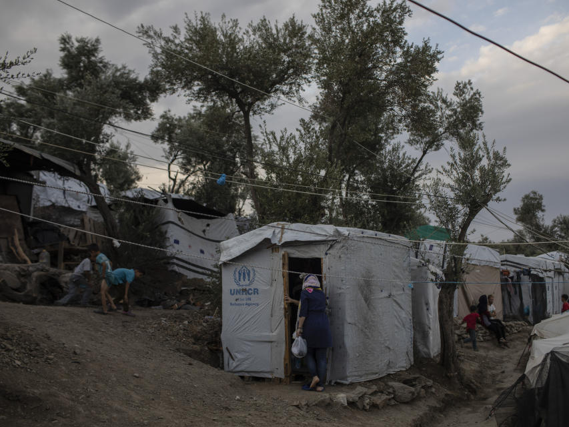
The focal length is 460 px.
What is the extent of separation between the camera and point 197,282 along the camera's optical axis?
16.7 m

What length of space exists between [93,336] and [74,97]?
11860 millimetres

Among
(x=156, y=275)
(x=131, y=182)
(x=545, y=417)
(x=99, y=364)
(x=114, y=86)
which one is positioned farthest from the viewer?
(x=131, y=182)

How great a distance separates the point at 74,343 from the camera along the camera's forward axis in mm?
7275

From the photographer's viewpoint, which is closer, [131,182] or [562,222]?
[131,182]

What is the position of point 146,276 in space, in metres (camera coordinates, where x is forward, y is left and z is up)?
(15.09, 4.48, -2.05)

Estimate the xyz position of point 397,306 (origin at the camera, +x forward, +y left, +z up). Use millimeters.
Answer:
(8974, -2218, -1829)

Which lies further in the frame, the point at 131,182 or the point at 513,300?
the point at 131,182

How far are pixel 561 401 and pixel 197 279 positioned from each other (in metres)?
13.4

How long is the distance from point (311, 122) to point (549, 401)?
34.6ft

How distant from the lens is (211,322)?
35.7 ft

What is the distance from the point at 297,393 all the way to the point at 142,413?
2547mm

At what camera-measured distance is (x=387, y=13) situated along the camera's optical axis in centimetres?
1534

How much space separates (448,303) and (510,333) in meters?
7.26

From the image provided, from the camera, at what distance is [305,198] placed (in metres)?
12.1

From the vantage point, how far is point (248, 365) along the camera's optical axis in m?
8.26

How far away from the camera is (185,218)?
1815 centimetres

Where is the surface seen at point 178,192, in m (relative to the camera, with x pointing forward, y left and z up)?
(25.13, 5.74, 1.14)

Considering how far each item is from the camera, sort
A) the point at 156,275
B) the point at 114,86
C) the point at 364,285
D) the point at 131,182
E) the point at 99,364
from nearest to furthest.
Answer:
1. the point at 99,364
2. the point at 364,285
3. the point at 156,275
4. the point at 114,86
5. the point at 131,182

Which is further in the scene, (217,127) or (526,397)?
(217,127)

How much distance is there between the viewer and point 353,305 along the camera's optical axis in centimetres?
786

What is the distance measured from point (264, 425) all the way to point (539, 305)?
17123mm

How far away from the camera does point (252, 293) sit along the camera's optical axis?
27.4 feet
